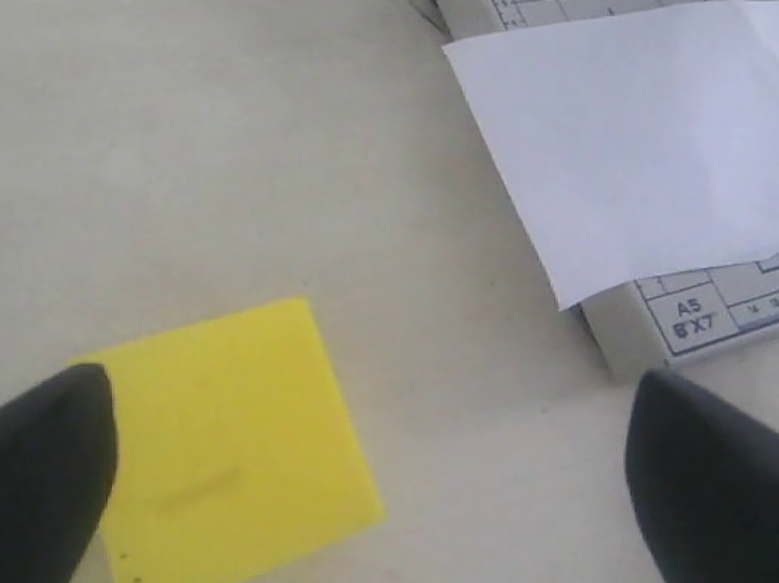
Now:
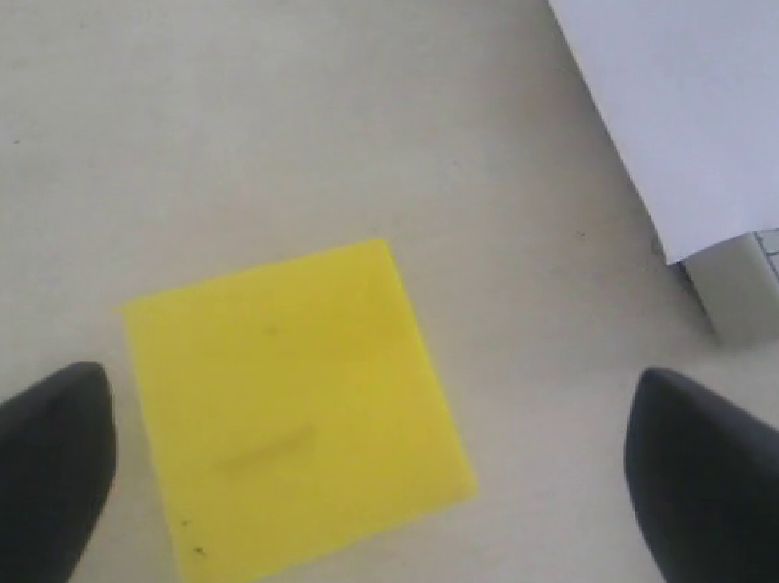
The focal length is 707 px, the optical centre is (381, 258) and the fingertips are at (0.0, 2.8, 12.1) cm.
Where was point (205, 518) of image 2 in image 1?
[142, 551]
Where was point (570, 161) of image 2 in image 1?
[479, 216]
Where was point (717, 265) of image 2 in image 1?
[605, 310]
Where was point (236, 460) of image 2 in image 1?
[170, 499]
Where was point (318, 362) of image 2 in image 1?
[244, 410]
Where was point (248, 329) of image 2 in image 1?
[180, 382]
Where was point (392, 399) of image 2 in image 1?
[307, 440]
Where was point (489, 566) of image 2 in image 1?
out of view
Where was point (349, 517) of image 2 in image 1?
[268, 545]
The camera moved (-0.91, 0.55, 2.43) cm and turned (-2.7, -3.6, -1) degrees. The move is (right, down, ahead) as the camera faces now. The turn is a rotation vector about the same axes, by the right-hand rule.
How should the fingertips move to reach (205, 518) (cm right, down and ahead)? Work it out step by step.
Match in image 1: (142, 551)
Lens distortion: small, but the parallax is too slight for a reliable depth
Depth by eye ~ 13.4 cm
Right of the camera = (x - centre x) * depth / focal length = (205 - 381) * 13.4 / 707 = -3.3 cm
Down from the camera = (y - centre y) * depth / focal length = (518 - 258) * 13.4 / 707 = 4.9 cm
From the fingertips = (right, down, depth) - fingertips = (-3.3, 4.9, 13.4) - (0.0, 2.8, 12.1) = (-3.3, 2.1, 1.3) cm
Between the fingers? no
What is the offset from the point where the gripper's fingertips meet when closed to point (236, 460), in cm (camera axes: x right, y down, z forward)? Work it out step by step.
Match in image 1: (170, 499)
Lens distortion: small, but the parallax is too slight for a reliable depth
Depth by eye ~ 13.9 cm
Right of the camera = (x - centre x) * depth / focal length = (236 - 381) * 13.9 / 707 = -2.9 cm
Down from the camera = (y - centre y) * depth / focal length = (460 - 258) * 13.9 / 707 = 4.0 cm
From the fingertips = (right, down, depth) - fingertips = (-2.9, 4.0, 13.9) - (0.0, 2.8, 12.1) = (-2.9, 1.2, 1.8) cm
Between the fingers? maybe
